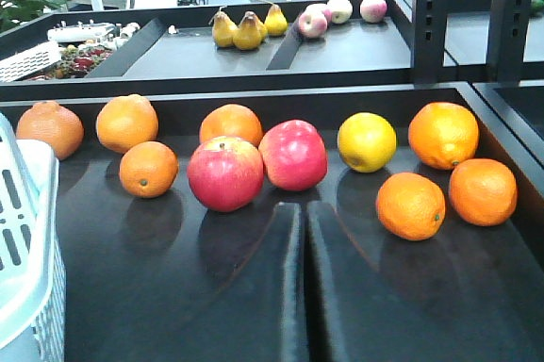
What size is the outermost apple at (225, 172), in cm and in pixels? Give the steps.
True size ≈ 9.6 cm
Endpoints: (191, 190), (260, 155)
Size in pixels = sqrt((260 - 191)^2 + (190 - 155)^2) = 77 px
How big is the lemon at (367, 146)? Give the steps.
True size ≈ 8.4 cm
Endpoints: (367, 112), (367, 172)
Size in pixels = 172 - 112 = 60 px
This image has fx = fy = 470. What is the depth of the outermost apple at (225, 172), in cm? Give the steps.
Distance from the camera = focal length * true size / size in pixels = 470 * 9.6 / 77 = 58.6 cm
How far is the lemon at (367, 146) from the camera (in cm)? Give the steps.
Distance from the camera = focal length * true size / size in pixels = 470 * 8.4 / 60 = 65.8 cm
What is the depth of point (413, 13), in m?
0.781
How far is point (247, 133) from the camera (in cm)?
69.0
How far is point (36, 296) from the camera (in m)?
0.285
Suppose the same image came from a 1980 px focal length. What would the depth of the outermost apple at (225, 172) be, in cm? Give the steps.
Distance from the camera = focal length * true size / size in pixels = 1980 * 9.6 / 77 = 246.9 cm
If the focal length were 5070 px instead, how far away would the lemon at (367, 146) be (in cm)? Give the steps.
Distance from the camera = focal length * true size / size in pixels = 5070 * 8.4 / 60 = 709.8 cm
